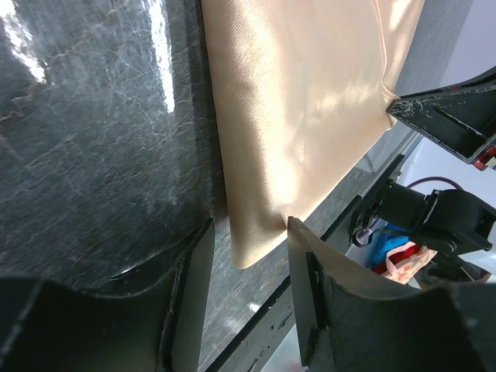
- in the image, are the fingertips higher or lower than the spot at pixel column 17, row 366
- In the image, the fingertips appear higher than the spot at pixel column 17, row 366.
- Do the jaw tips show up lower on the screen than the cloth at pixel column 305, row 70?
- Yes.
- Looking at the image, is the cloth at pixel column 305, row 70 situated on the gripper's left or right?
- Right!
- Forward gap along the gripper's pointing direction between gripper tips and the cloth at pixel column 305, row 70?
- 6.1 cm or so.
